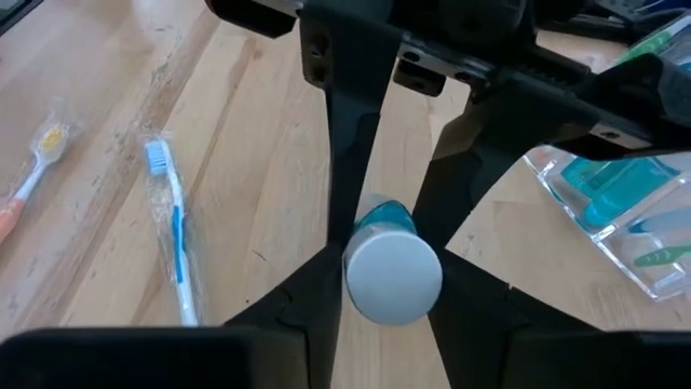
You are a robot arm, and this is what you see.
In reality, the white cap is 2.4 centimeters wide.
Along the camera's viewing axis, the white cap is 8.5 centimeters out.
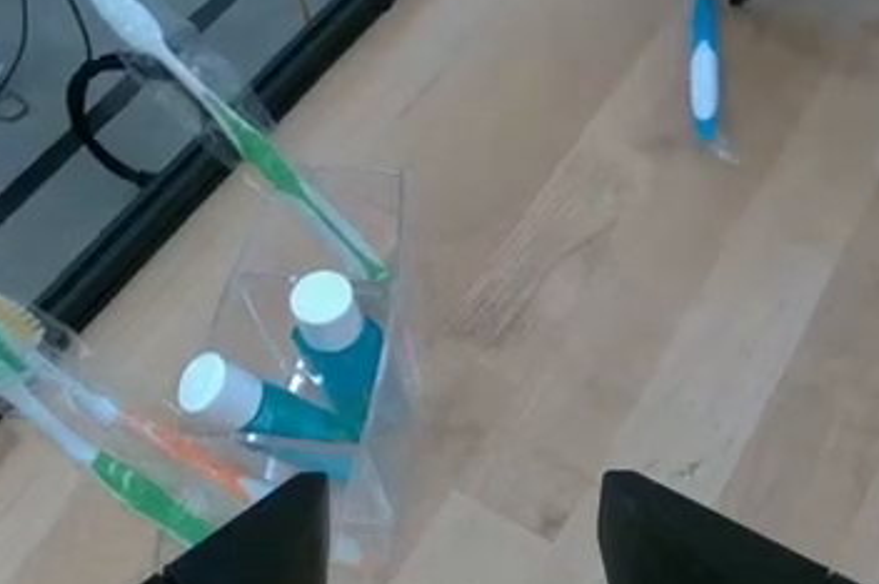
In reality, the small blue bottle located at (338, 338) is 2.9 centimeters wide.
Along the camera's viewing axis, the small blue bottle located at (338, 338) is 28.4 centimeters out.
